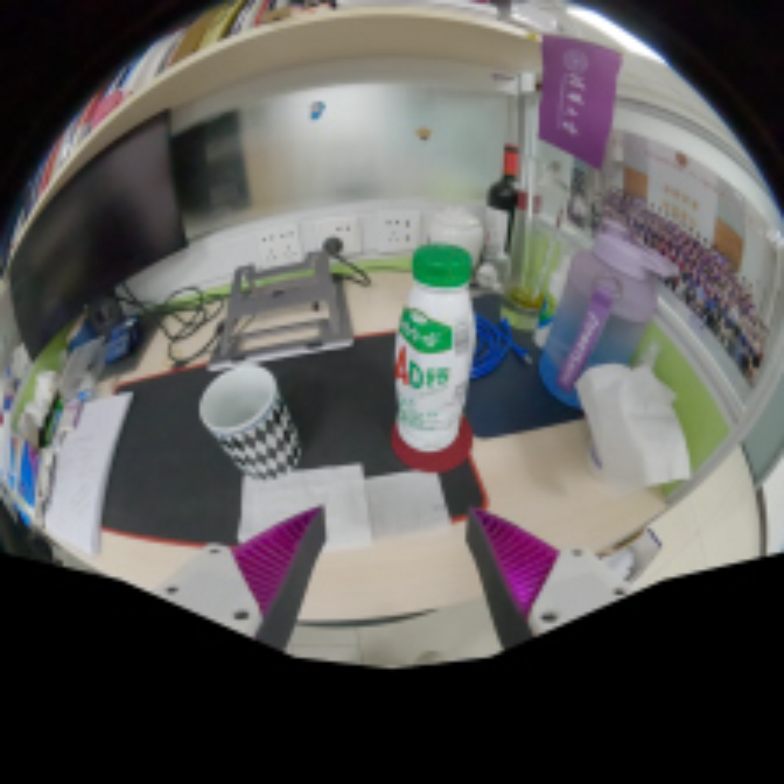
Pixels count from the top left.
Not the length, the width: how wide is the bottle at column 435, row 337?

Roughly 2.3 inches.

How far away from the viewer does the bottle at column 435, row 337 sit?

Roughly 8.2 inches.

